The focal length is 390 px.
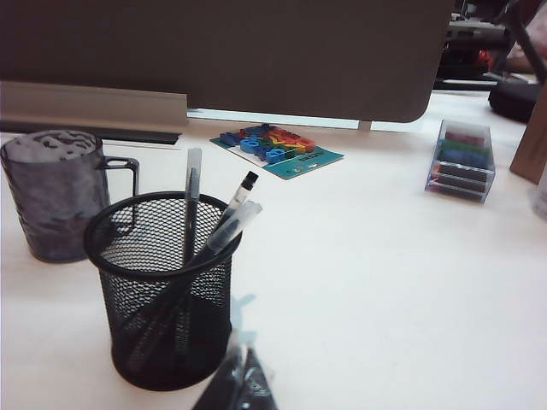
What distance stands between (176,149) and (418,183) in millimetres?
356

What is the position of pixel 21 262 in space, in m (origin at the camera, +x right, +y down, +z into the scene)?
(-0.224, 0.051, 0.341)

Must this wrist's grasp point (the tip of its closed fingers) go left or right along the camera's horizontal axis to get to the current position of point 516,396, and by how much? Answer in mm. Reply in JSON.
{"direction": "right", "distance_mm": 169}

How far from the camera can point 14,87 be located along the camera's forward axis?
0.65 m

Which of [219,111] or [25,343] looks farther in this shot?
[219,111]

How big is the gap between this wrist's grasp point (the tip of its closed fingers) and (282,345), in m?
0.20

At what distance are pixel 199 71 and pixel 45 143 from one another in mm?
366

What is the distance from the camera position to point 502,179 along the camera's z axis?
574 mm

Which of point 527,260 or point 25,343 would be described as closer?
point 25,343

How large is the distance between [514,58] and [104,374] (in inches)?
59.62

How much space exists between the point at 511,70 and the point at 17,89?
142.3 centimetres

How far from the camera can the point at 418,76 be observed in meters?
0.67

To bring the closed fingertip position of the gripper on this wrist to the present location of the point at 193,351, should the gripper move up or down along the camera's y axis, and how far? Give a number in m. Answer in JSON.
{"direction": "down", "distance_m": 0.055}

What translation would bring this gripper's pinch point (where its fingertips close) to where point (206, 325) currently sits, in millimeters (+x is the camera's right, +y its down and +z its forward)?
(-36, 39, 148)

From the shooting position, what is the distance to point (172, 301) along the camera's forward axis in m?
0.21

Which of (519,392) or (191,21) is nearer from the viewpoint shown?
(519,392)

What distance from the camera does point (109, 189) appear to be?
46.6 cm

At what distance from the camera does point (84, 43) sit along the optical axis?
647mm

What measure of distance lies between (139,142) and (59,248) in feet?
0.98

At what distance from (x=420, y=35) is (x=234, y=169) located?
0.38 m

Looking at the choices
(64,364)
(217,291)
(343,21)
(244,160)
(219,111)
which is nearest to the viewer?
(217,291)

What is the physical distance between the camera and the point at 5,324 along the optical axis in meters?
0.28

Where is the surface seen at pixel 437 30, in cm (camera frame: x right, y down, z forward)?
(25.6, -28.0, 63.1)

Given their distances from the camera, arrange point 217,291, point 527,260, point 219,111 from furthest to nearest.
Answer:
point 219,111 > point 527,260 > point 217,291

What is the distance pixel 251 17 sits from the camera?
62.4 centimetres

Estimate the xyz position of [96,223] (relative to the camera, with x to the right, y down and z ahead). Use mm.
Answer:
(-109, 12, 233)

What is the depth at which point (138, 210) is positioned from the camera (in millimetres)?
261
